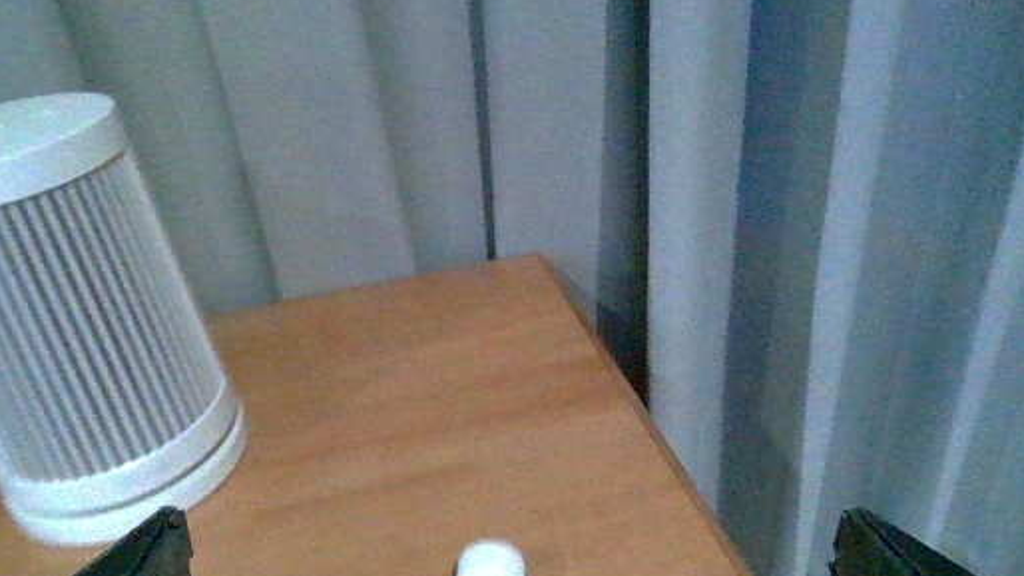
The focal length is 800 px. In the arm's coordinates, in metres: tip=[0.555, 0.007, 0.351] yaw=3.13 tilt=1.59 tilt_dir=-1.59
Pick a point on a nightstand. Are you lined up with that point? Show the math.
Nightstand: at (383, 411)
Spot straight below the gripper: below the image
Offset right in the image ≈ -0.065 m
Offset up in the image ≈ 0.288 m
Image right, in the arm's axes = (cos(yaw), sin(yaw)) = (cos(3.13), sin(3.13)) = (-1.000, 0.012)
Image up, in the arm's axes = (-sin(yaw), cos(yaw)) = (-0.012, -1.000)
Move = offset right * image right + offset up * image up = -0.065 * (-1.000, 0.012) + 0.288 * (-0.012, -1.000) = (0.062, -0.289) m
New position = tip + move = (0.555, 0.007) + (0.062, -0.289) = (0.617, -0.282) m
Length of the move = sqrt(0.062^2 + (-0.289)^2) = 0.296 m
Lined up (within 0.02 m)? 0.296 >= 0.02, so no
